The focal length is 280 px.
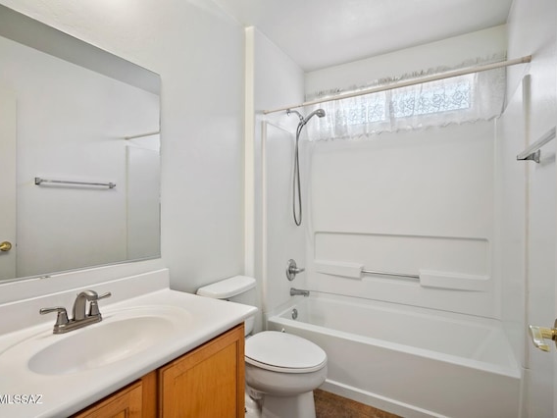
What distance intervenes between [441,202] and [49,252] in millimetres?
2474

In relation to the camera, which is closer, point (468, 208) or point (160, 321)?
point (160, 321)

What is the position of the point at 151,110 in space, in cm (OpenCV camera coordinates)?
(-62, -48, 136)

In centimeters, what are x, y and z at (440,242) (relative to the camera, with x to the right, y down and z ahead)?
(129, 27, 227)

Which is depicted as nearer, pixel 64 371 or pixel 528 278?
pixel 64 371

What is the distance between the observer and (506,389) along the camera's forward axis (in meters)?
1.45

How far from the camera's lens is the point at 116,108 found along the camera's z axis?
1247 millimetres

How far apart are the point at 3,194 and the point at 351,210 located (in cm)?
230

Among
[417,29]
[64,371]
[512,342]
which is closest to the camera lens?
[64,371]

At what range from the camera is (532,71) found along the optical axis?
1.36 meters

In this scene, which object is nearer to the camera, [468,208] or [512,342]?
[512,342]

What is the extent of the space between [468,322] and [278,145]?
6.47 ft

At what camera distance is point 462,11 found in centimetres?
191

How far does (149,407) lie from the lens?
0.76 m

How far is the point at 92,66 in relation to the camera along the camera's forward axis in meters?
1.15

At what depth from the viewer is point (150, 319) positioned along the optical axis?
107cm

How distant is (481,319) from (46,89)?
2870mm

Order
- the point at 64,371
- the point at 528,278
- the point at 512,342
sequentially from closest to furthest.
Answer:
1. the point at 64,371
2. the point at 528,278
3. the point at 512,342

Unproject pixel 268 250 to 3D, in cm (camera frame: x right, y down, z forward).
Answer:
(-8, 32, 214)

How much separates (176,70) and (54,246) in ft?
3.40

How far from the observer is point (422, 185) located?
233cm

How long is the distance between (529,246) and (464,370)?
2.40 feet

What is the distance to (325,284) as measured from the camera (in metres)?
2.67
